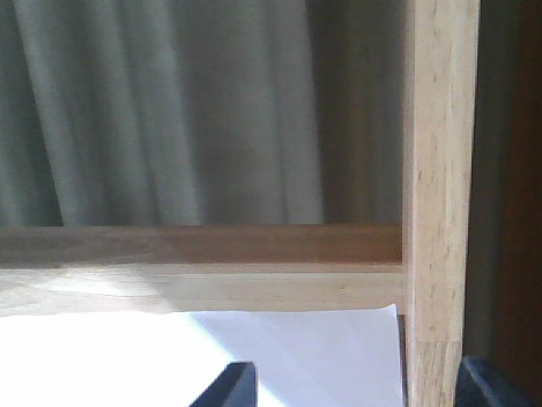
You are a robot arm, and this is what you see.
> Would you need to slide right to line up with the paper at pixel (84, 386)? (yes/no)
No
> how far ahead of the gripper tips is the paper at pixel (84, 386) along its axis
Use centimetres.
14.1 cm
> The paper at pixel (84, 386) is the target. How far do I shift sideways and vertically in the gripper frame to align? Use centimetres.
Left: 13.2 cm / down: 8.9 cm
